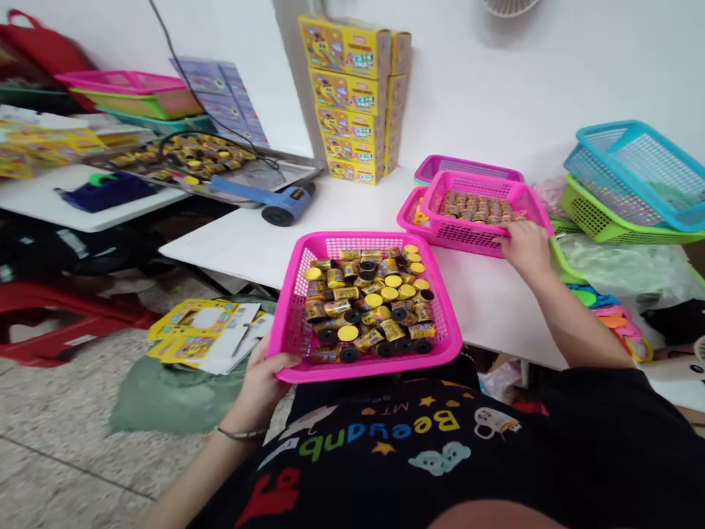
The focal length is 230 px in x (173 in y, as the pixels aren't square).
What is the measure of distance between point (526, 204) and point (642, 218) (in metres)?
0.252

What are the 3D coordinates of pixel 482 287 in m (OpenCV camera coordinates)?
(0.306, 0.072, 0.492)

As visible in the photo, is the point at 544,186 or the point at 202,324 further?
the point at 202,324

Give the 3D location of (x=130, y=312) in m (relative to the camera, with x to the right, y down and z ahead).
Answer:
(-0.964, 0.291, 1.387)

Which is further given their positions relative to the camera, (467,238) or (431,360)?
(467,238)

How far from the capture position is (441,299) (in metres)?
0.380

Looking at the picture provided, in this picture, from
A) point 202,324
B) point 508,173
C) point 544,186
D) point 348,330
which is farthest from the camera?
point 202,324

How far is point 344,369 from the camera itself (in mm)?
323

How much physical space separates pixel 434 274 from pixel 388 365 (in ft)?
0.710

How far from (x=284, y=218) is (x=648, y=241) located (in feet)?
2.857

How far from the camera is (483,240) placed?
421 mm

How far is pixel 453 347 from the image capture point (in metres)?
0.318

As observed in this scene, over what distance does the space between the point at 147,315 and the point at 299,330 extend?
127.8cm

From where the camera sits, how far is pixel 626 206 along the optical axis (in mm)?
348

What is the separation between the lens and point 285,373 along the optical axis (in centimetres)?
32.7

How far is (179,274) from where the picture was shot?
1.595 m

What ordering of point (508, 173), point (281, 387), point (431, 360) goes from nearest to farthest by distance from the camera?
point (431, 360) → point (281, 387) → point (508, 173)

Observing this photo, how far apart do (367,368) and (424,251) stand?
11.74 inches

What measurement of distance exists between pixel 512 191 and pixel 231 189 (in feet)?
2.343

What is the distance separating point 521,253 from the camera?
12.74 inches

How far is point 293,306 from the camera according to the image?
1.342 feet

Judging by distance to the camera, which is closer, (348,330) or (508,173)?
(348,330)

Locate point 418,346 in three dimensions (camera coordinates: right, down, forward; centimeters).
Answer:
(10.8, 17.8, 36.7)
